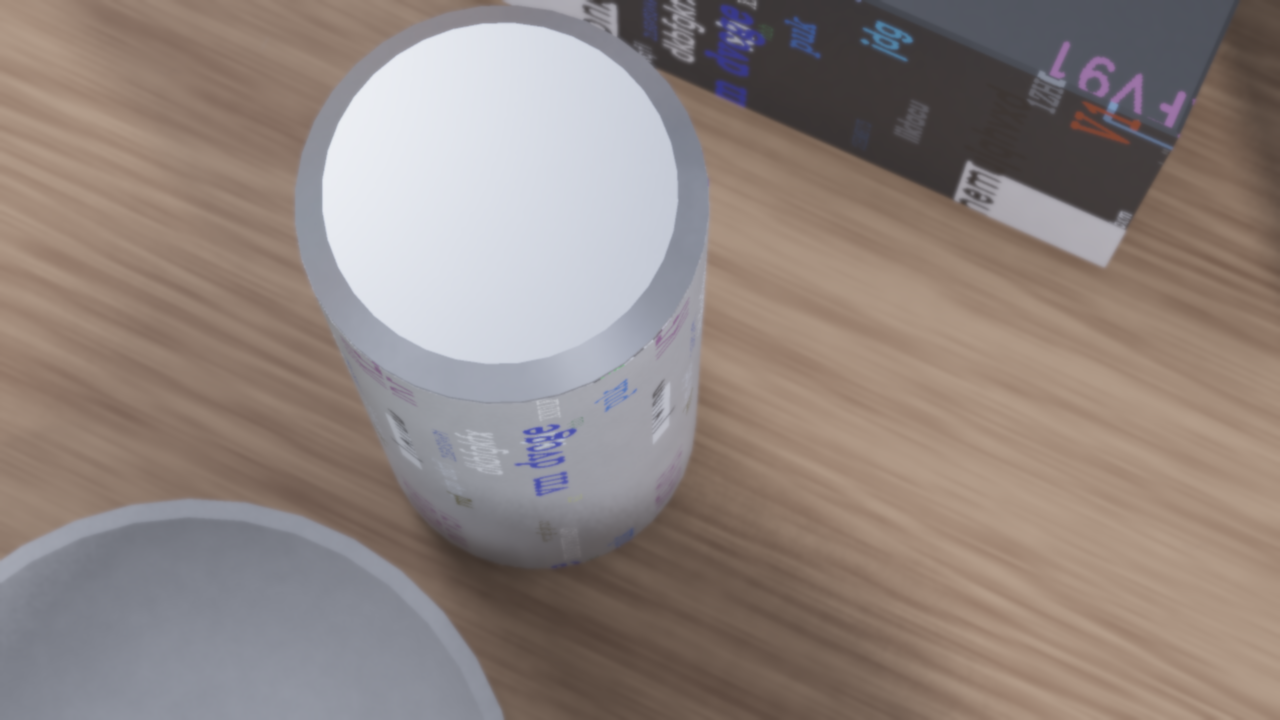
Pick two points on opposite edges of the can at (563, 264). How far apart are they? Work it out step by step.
Real size ≈ 5.3 cm
Opposite edges: (345, 362), (708, 200)
Apparent size = √((708 - 345)² + (362 - 200)²) = 398 px
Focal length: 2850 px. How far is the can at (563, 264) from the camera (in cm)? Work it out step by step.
Depth = focal length × real size / apparent size = 2850 × 5.3 / 398 = 38.0 cm
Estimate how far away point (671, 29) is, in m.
0.482
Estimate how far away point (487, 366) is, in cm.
35.5
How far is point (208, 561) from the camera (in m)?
0.469
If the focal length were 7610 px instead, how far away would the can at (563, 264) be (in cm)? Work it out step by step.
Depth = focal length × real size / apparent size = 7610 × 5.3 / 398 = 101.3 cm
